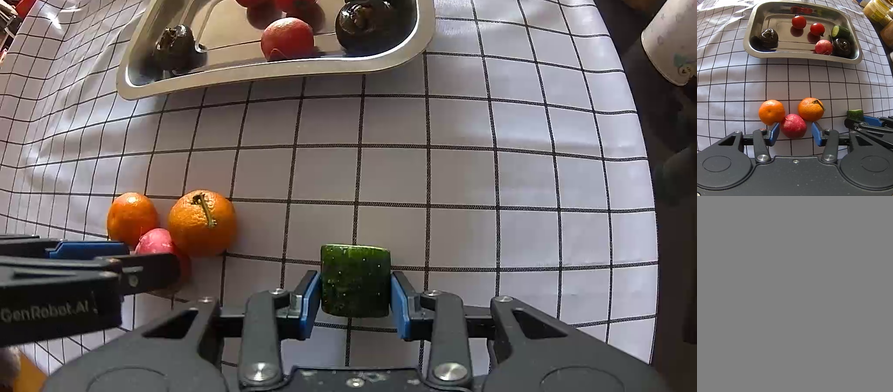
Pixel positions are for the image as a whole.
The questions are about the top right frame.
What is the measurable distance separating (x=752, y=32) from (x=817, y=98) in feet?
0.611

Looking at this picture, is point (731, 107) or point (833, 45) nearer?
point (731, 107)

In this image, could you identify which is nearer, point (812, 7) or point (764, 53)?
point (764, 53)

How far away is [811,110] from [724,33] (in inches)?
10.70

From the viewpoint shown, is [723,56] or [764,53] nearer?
[764,53]

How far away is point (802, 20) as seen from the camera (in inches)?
8.26

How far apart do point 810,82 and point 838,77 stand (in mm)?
66

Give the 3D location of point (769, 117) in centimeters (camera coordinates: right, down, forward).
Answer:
(-3.7, 2.9, 16.0)

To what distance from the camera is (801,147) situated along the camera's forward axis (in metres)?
0.192

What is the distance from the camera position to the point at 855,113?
0.190m

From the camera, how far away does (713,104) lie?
0.180 metres

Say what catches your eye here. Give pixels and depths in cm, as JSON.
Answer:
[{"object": "red fruit", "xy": [793, 126], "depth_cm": 16.4}, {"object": "tray", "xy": [803, 56], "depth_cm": 18.5}]

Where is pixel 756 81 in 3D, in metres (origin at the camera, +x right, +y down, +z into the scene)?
(-0.072, -0.031, 0.200)

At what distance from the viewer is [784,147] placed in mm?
188

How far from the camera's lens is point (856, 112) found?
0.191 metres

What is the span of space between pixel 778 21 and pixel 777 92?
0.605ft

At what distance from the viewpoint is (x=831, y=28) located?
25.0 cm

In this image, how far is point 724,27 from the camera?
8.02 inches
